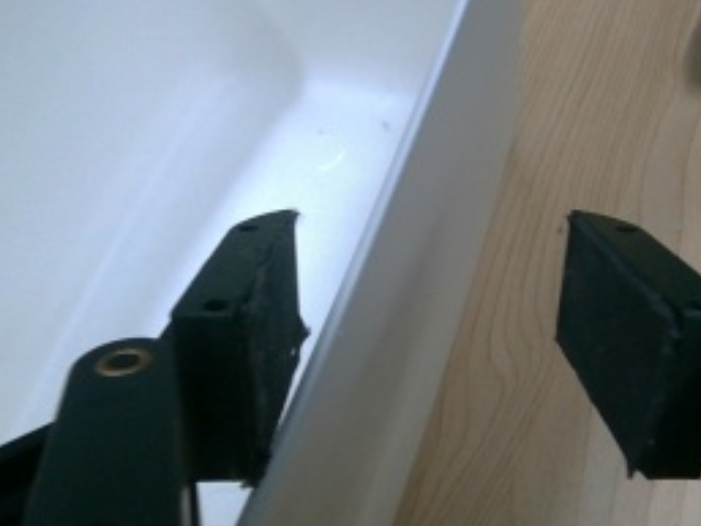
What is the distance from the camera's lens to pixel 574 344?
109mm

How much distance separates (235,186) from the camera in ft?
0.89

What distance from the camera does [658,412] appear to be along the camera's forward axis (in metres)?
0.08

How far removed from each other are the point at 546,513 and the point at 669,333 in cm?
14.6

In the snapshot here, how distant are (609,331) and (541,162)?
0.18m

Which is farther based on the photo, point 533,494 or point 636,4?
point 636,4

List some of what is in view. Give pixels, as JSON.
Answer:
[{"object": "bin wall", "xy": [415, 219]}]

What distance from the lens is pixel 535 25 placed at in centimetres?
29.1

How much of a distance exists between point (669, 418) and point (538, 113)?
21.4 centimetres

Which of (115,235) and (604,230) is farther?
(115,235)

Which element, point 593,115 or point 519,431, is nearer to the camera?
point 519,431

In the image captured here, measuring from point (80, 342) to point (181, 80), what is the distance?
4.89 inches

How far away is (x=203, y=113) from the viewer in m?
0.28

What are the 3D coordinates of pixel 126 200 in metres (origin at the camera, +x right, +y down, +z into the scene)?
(-0.100, -0.028, 0.274)

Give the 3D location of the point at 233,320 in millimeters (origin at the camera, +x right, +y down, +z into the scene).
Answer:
(-15, 7, 78)

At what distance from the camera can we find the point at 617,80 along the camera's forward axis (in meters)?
0.27

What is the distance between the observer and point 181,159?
279 millimetres

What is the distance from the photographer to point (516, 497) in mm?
202
